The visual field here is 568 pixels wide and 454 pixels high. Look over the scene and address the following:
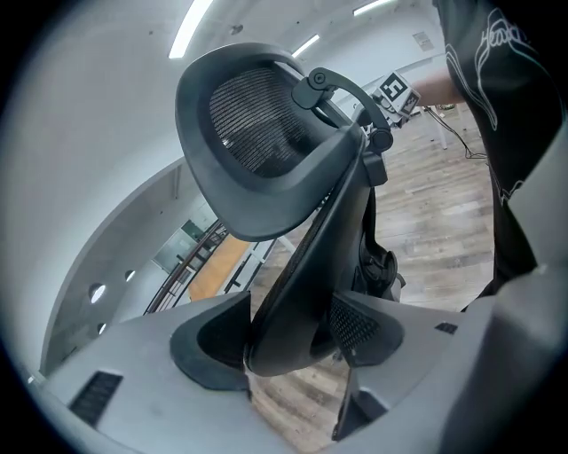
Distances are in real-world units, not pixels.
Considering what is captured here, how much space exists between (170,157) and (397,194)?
322.6 centimetres

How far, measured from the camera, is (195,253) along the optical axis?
5.760 feet

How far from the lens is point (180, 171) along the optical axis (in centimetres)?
409.8

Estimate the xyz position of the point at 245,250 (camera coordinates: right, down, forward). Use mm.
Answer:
(-340, 201, 1078)

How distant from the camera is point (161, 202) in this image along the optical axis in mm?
4375

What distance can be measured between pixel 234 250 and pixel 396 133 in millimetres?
4338

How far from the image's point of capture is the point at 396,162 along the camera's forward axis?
174.3cm

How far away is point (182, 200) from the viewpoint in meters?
5.725

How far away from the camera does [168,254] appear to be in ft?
17.654

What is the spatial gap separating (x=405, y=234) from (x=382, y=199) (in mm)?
672

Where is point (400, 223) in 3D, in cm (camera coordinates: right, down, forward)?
(112.2, -2.5, 108.1)

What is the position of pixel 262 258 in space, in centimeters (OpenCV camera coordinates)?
(-40.3, 54.1, 219.2)

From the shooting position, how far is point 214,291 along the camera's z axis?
0.875 m

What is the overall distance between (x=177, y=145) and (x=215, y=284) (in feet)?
7.491

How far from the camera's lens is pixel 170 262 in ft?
17.690

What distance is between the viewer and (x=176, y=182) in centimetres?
441.1

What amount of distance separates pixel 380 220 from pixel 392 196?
42.2cm
